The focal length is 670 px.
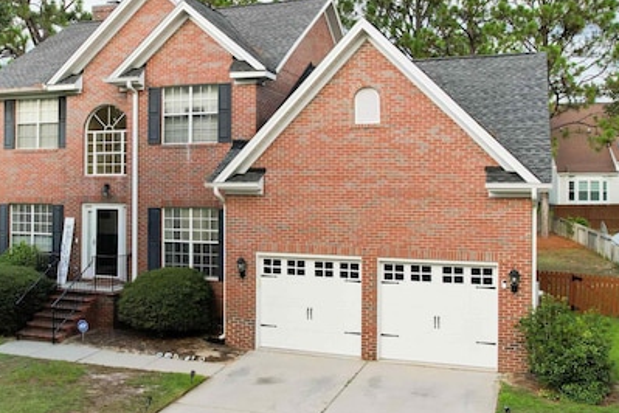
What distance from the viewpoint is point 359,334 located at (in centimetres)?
1433

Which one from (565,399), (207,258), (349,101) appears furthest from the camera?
(207,258)

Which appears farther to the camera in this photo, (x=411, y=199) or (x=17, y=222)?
(x=17, y=222)

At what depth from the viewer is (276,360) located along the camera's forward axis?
47.0 ft

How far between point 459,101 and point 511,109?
3.94 ft

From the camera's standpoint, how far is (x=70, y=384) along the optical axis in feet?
41.2

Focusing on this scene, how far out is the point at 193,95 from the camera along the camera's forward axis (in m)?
17.3

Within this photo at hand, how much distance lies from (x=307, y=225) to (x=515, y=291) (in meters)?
4.35

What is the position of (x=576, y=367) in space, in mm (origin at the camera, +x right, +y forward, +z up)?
(4532, 11942, -2724)

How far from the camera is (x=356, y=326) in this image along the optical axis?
47.1 feet

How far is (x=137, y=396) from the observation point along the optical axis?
1197 cm

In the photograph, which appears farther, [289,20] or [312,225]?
[289,20]

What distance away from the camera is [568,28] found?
32.4 meters

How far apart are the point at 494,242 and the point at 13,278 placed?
37.4ft

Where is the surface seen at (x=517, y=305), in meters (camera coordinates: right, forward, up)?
(3.95, 13.22, -1.87)

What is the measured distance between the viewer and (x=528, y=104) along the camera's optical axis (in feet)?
50.2

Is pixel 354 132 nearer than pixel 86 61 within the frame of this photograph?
Yes

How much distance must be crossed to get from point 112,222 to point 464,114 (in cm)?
1024

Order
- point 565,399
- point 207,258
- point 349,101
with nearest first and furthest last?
point 565,399
point 349,101
point 207,258

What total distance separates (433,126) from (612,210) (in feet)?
103

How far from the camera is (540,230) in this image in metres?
36.4

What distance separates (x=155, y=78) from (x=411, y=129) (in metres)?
7.36

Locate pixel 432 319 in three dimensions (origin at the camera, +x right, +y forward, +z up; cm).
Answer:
(246, 1389, -226)
